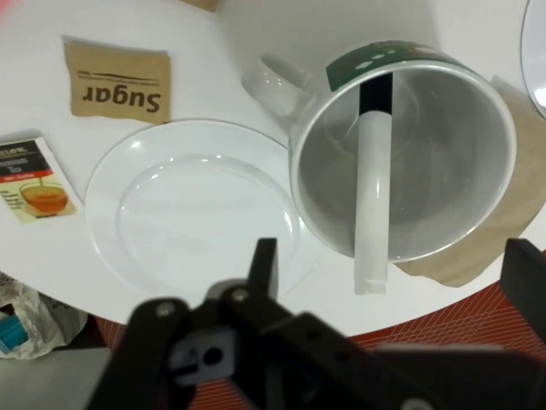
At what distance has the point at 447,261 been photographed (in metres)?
0.355

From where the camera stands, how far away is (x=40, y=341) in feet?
3.995

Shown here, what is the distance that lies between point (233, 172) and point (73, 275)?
6.58 inches

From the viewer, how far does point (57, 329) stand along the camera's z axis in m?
1.244

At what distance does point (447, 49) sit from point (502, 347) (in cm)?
80.4

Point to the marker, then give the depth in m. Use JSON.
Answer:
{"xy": [373, 188], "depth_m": 0.213}

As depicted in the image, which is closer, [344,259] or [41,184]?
[41,184]

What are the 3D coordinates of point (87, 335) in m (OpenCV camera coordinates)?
(-0.568, 0.402, 1.347)

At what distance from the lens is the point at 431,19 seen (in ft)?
0.818

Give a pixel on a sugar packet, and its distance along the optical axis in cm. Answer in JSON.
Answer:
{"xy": [118, 83], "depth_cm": 26.8}

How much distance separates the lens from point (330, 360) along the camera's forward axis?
0.272 ft

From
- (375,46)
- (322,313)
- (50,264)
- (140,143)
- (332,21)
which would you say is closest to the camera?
(375,46)

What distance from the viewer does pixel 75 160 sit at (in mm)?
300

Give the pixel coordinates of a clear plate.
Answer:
[199,210]

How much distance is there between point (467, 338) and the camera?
0.828 metres

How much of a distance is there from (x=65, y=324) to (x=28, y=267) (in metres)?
1.061

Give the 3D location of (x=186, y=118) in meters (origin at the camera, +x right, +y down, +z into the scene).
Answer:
(-0.057, -0.057, 0.284)

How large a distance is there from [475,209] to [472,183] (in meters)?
0.016

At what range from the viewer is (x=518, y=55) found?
0.861 ft

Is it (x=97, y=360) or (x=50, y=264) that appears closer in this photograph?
(x=50, y=264)
